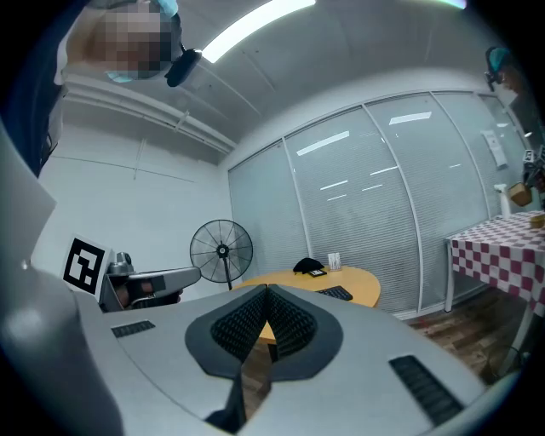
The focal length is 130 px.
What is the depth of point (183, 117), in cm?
113.9
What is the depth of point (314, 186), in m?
1.334
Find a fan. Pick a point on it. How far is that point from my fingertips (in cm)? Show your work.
Where the fingertips would meet: at (263, 279), depth: about 10.7 cm
Fan: at (220, 243), depth: about 149.7 cm
Ahead = object depth - fingertip depth = 149.7 - 10.7 = 139.0 cm
Right of the fingertips: about -62.2 cm
Down from the fingertips: about 24.2 cm
Distance = sqrt(ahead^2 + right^2 + down^2) = sqrt(139.0^2 + (-62.2)^2 + 24.2^2) = 154.2 cm
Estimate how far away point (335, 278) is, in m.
0.767
